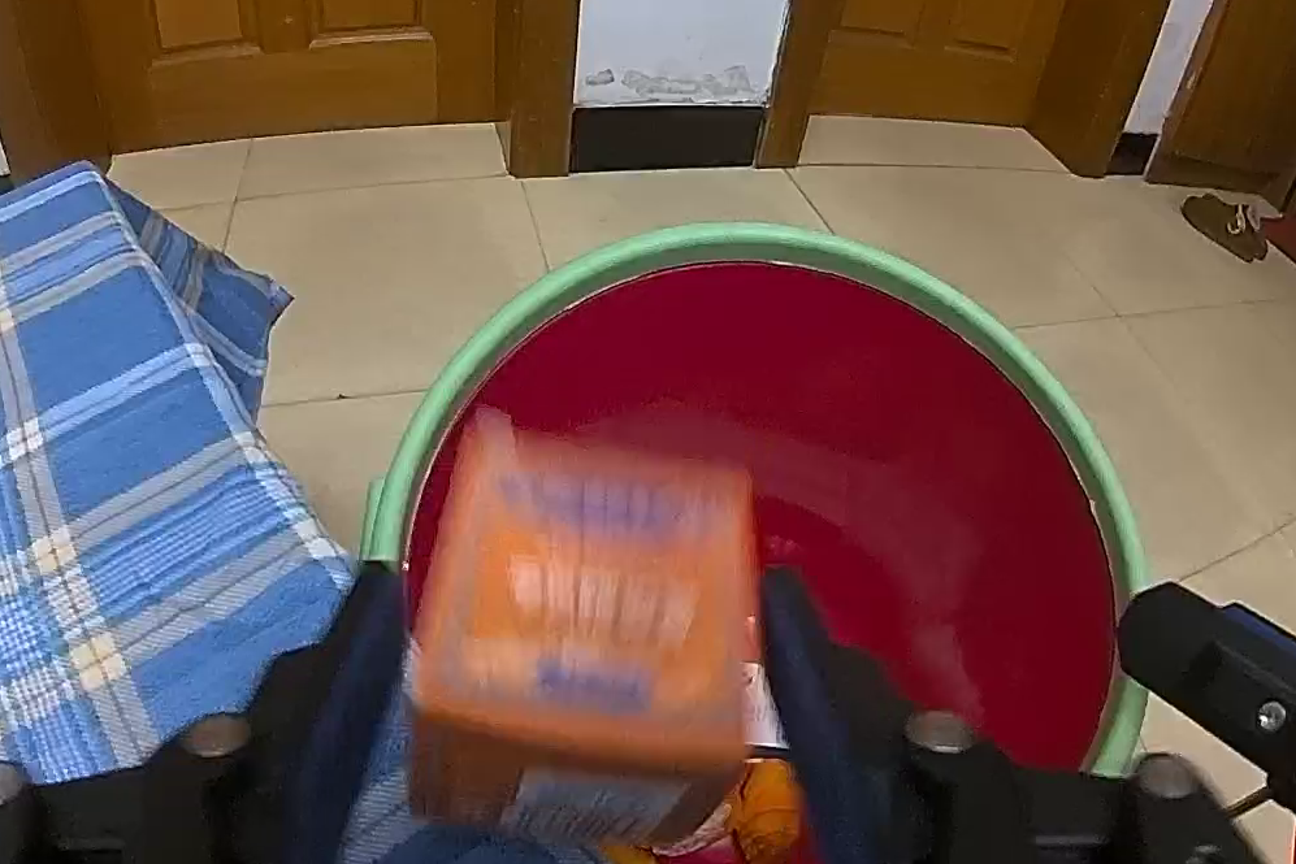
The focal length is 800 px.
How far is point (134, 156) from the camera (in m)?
1.330
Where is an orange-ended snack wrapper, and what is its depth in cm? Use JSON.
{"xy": [588, 615], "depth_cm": 8.5}
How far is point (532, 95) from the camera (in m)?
1.231
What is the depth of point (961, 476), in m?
0.293
